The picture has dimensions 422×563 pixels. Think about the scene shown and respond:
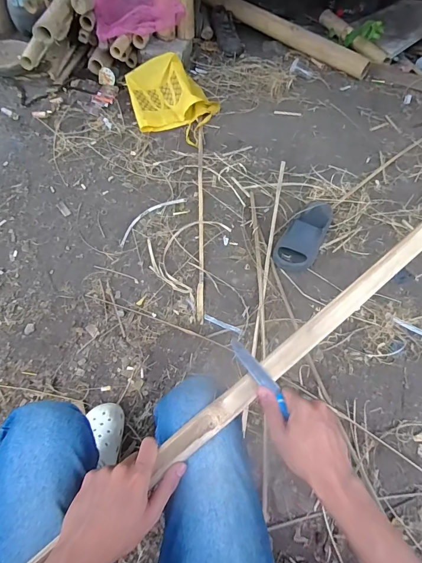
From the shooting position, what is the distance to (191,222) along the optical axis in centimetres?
115.5

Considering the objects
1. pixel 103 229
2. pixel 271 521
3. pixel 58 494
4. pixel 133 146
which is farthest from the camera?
pixel 133 146

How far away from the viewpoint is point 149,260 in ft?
3.524

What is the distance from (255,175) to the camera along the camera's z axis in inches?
49.28

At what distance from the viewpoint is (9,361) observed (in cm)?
90.1

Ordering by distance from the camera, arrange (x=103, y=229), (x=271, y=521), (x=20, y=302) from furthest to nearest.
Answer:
(x=103, y=229), (x=20, y=302), (x=271, y=521)

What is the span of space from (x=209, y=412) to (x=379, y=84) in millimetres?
1658

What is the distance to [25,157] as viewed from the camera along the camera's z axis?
127.8 centimetres

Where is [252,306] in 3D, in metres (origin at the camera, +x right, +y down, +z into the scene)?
(0.123, 0.072, 0.999)

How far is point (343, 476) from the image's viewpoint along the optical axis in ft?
1.221

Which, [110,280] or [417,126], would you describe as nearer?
[110,280]

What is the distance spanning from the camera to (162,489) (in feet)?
1.243

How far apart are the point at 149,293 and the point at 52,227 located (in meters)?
0.418

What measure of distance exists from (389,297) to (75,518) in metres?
0.995

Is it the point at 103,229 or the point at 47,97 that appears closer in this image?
the point at 103,229

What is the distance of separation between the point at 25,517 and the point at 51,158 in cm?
123.2

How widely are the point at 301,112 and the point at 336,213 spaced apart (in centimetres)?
53.4

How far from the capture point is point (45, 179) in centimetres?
123.5

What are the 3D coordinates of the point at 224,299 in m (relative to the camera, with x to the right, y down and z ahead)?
(0.040, 0.054, 1.018)

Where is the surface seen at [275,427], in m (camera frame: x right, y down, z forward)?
(0.076, 0.174, 0.403)

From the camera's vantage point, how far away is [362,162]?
1264mm

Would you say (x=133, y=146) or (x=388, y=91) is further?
(x=388, y=91)

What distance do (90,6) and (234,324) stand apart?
1397 mm
